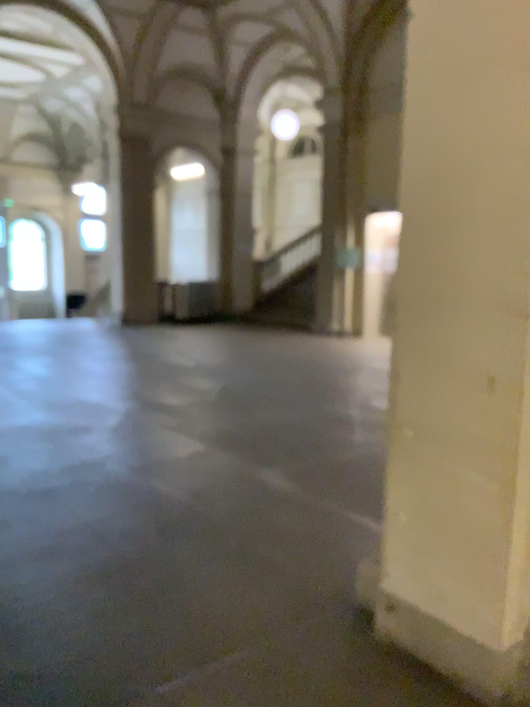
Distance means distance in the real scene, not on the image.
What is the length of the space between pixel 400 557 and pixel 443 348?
883 millimetres

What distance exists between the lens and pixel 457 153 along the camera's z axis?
2165 millimetres

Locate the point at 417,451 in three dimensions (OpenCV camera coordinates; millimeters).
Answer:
(589, 379, 2411)

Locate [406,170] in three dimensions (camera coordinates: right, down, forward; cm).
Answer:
(53, -69, 235)

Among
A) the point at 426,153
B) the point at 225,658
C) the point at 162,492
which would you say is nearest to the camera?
the point at 426,153

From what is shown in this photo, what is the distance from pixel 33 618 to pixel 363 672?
1.41 metres

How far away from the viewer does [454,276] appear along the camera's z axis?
87.2 inches

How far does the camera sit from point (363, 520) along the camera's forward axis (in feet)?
12.5

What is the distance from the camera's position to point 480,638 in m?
2.24

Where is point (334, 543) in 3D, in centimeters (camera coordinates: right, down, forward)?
(39, 106, 350)

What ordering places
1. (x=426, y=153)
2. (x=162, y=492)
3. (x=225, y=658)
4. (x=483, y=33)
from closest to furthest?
(x=483, y=33), (x=426, y=153), (x=225, y=658), (x=162, y=492)

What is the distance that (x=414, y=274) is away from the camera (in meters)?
2.35

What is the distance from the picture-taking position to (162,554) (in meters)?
3.30

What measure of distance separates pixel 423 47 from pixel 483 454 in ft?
4.84

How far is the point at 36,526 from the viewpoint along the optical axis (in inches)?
142

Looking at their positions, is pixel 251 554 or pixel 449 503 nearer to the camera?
pixel 449 503

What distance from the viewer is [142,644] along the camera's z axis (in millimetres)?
2543

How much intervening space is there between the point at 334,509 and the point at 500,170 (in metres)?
2.52

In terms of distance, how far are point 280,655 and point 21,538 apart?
1717mm

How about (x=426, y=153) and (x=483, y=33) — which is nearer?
(x=483, y=33)

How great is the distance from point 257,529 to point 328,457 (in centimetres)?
138

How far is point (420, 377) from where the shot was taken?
2.37 meters

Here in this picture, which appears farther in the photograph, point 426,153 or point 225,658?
point 225,658
